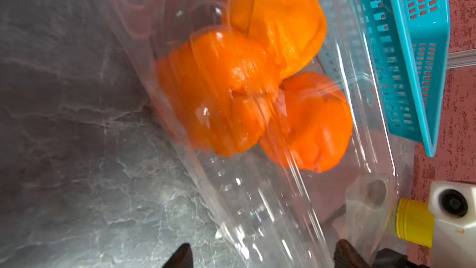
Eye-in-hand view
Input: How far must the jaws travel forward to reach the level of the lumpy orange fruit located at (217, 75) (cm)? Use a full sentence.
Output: Along where the gripper points, the separation between its tips and the lumpy orange fruit located at (217, 75) is 4.9 cm.
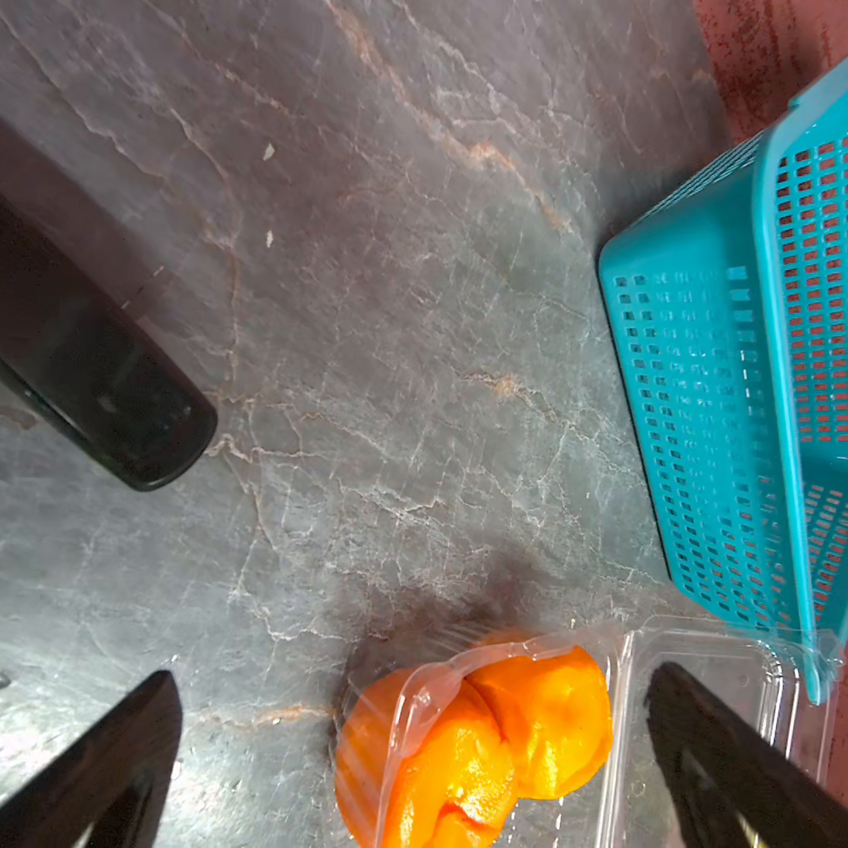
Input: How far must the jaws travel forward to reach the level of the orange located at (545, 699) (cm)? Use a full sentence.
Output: Along where the gripper points, the separation between its tips and the orange located at (545, 699) is 7.4 cm.
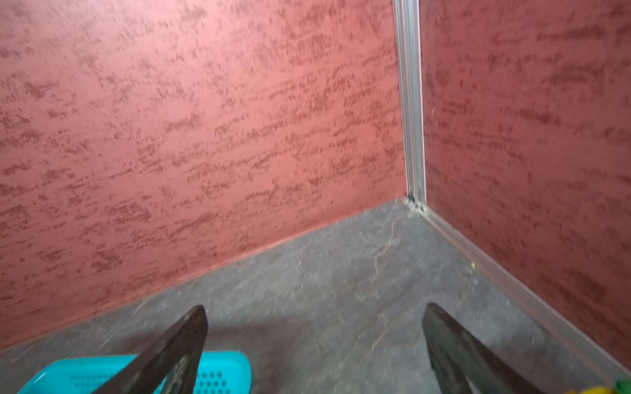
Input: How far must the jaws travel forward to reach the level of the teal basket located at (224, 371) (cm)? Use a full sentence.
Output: Along where the gripper points, the separation between its tips and the teal basket located at (224, 371) is 8.1 cm.
